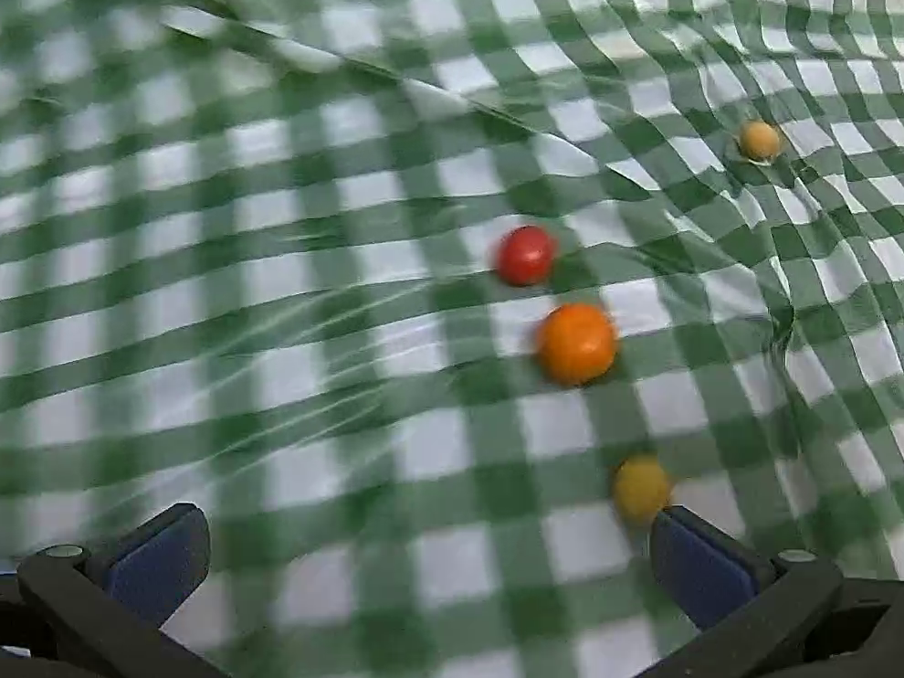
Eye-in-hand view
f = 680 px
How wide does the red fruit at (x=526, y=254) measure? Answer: About 3.0 centimetres across.
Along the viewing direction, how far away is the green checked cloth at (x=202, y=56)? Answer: That's 40.5 centimetres.
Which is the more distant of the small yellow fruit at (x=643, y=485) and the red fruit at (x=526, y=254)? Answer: The red fruit, I'd say.
